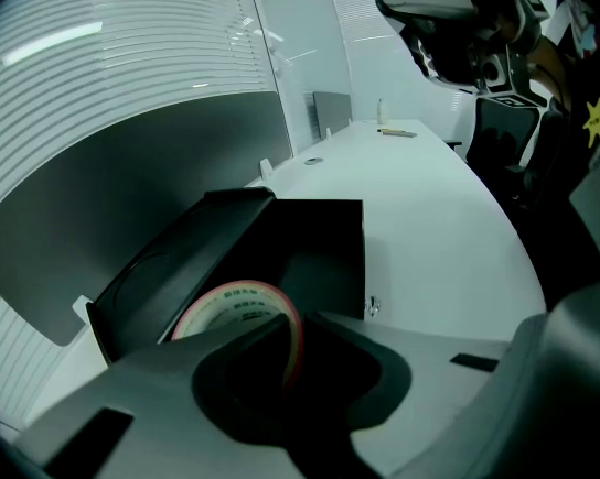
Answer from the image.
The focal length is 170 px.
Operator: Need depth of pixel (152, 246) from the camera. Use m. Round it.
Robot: 0.16 meters
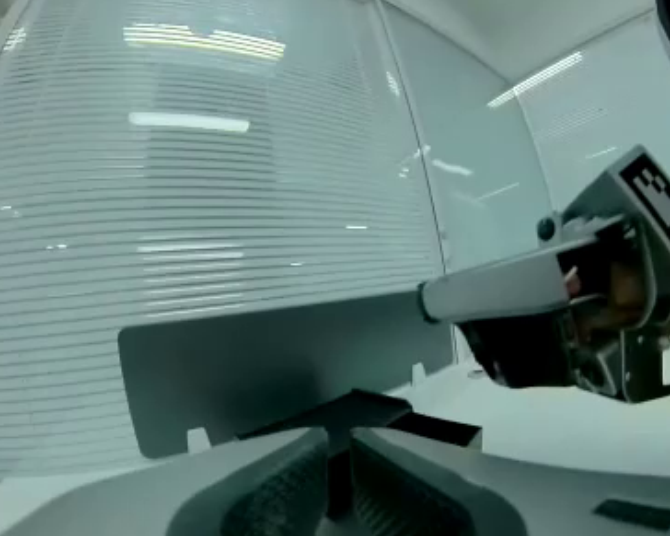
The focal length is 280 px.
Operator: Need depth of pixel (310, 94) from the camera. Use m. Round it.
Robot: 0.67 meters
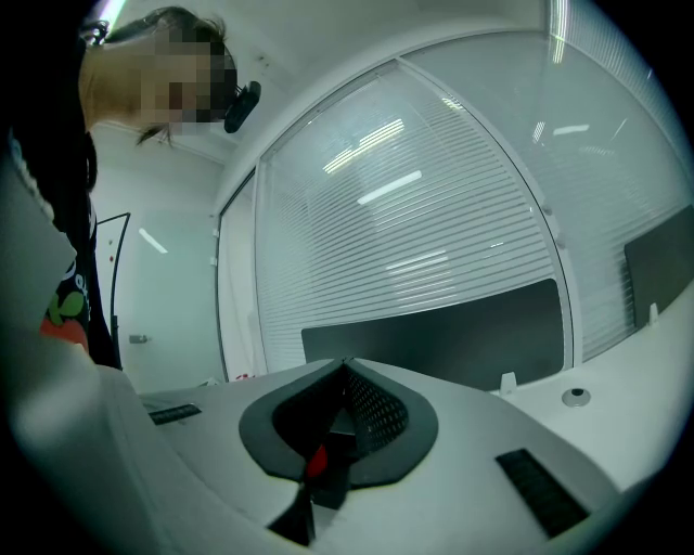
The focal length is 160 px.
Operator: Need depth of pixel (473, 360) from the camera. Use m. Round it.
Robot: 0.29 meters
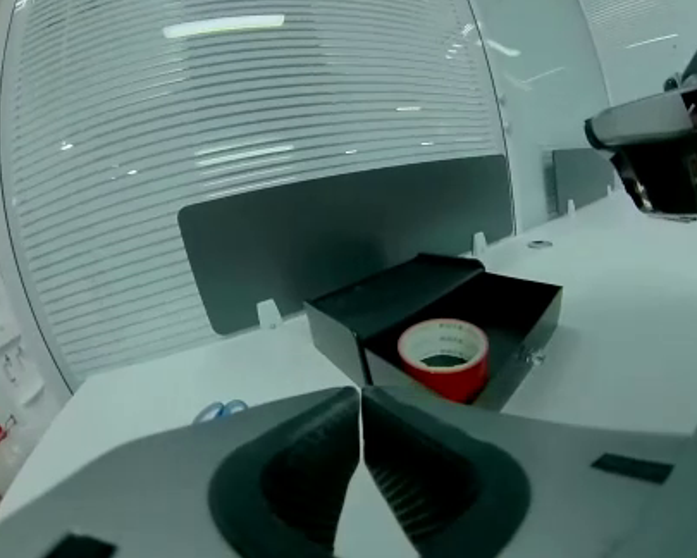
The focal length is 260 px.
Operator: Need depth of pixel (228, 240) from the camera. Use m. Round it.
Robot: 0.39 meters
